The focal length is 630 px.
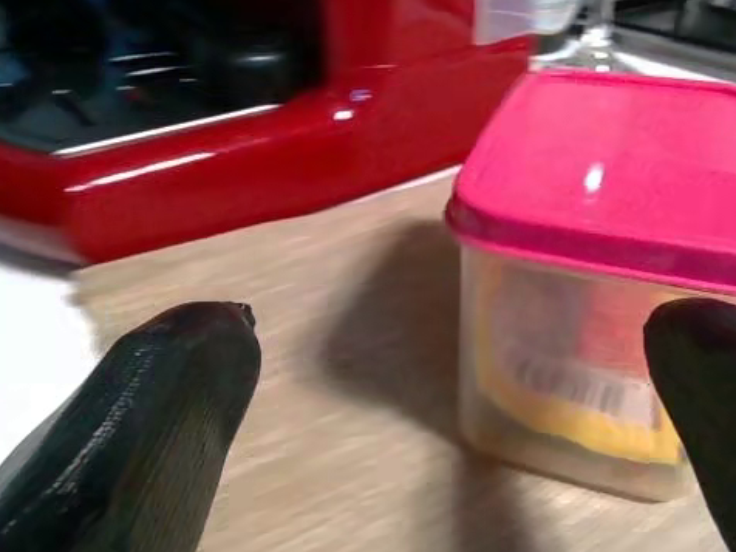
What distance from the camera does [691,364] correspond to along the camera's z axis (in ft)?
0.281

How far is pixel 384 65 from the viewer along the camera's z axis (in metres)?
0.247

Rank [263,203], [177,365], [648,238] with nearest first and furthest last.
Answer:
[177,365] < [648,238] < [263,203]

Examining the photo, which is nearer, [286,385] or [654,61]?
[286,385]

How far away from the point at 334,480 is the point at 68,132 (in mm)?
182

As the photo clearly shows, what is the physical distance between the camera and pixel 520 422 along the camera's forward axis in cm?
14.2

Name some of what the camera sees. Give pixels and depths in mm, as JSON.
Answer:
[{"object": "container", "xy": [628, 262], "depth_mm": 109}]

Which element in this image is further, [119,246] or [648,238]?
[119,246]

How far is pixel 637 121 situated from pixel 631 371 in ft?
0.225

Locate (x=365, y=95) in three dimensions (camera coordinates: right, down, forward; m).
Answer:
(-0.001, -0.073, 0.251)

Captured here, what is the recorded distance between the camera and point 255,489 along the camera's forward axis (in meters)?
0.148

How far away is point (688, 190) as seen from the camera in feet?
0.400

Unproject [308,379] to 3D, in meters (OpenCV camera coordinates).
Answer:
(-0.016, 0.029, 0.175)

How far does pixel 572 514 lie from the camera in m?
0.135

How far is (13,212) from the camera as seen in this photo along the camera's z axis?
232 millimetres

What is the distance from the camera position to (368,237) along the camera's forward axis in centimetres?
23.8

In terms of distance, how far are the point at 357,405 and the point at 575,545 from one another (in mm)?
62
